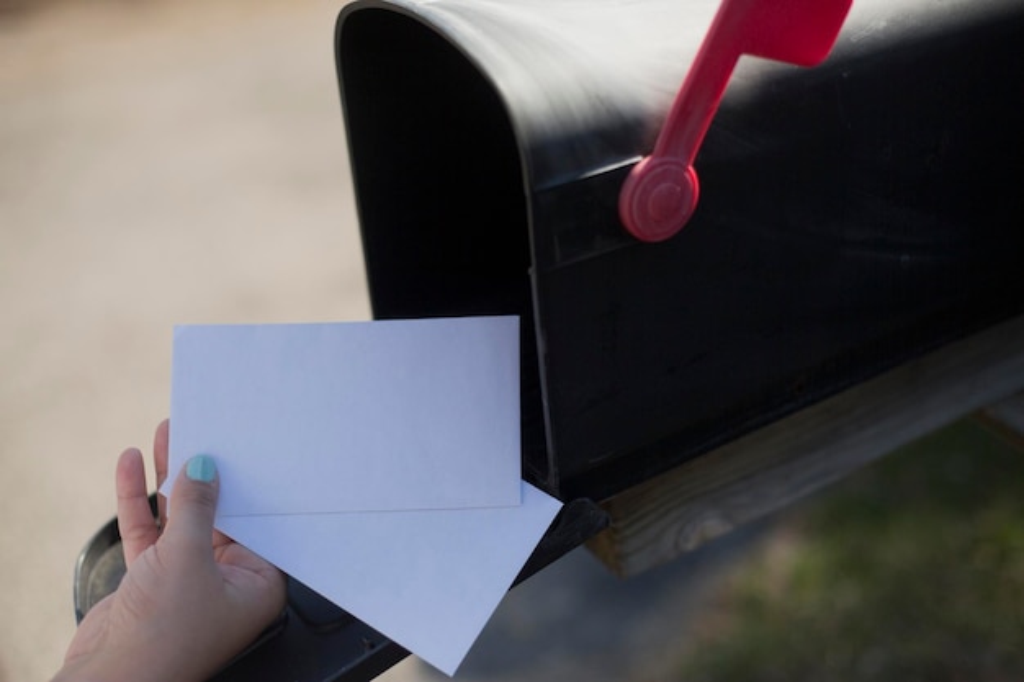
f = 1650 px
Estimate the physical length of the mailbox opening at (x=439, y=188) from the picture. Answer: 9.4 inches
